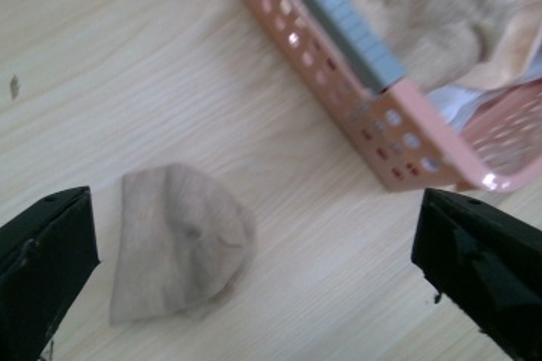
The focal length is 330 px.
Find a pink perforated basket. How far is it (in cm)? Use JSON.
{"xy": [417, 154], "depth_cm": 16.9}
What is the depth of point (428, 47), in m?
0.168
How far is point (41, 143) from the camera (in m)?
0.210
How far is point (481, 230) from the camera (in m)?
0.068
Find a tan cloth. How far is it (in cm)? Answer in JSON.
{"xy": [187, 236], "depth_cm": 19.8}
